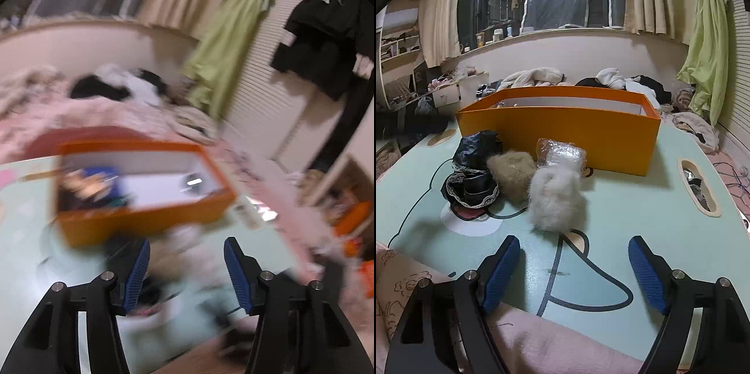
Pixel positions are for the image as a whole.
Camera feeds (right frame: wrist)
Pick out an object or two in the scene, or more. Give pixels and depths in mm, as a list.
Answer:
- mint table (631, 201): 149 mm
- orange box (574, 137): 166 mm

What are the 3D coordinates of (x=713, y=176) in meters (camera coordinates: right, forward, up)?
(0.199, 0.172, 0.016)

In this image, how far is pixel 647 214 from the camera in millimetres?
136

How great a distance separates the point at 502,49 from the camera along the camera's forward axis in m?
1.164

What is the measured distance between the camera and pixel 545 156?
153mm

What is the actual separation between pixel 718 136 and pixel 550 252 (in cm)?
96.7

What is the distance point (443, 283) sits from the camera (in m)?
0.064

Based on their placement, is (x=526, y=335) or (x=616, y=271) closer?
(x=526, y=335)

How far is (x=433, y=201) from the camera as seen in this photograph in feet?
0.527

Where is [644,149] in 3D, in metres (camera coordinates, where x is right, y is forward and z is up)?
(0.077, 0.155, 0.036)

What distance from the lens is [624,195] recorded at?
0.156 meters

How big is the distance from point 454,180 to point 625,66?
1.394 metres

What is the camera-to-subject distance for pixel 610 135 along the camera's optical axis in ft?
0.509

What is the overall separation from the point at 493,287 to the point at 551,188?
0.071m

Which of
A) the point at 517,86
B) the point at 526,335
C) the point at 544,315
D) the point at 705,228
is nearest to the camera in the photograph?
the point at 526,335

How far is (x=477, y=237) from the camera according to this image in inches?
4.98

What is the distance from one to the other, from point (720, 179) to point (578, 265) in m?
0.218

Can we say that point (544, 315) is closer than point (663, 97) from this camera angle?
Yes
